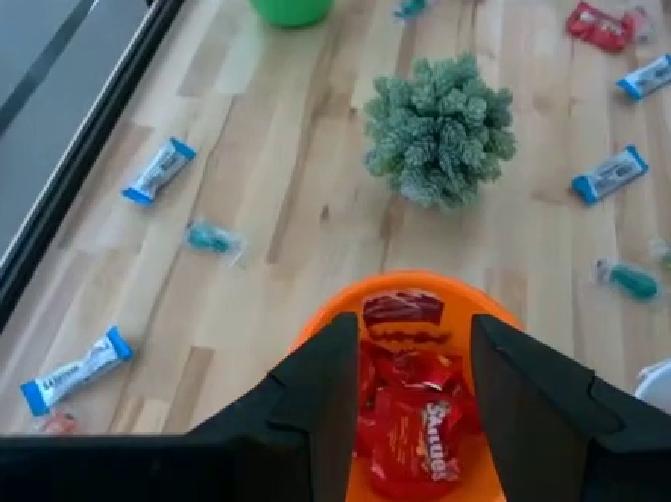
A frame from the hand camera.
The red candy packet near (416,470): still ahead of the fingertips after they advance 300 millimetres in the direction they face? Answer yes or no.

No

The spiky green potted plant near (439,117): still ahead of the fingertips after they advance 690 millimetres in the direction they face? Answer yes or no.

No

The orange bowl near (430,282): still ahead of the fingertips after they advance 100 millimetres in the direction they face? Answer yes or no.

Yes

Work out how much the end effector should move sideways and vertically to point at the spiky green potted plant near (439,117). Give it in millimetres.

right 48; up 17

Operator question: is the orange bowl near (430,282) to the gripper's left in this view? Answer yes or no.

No

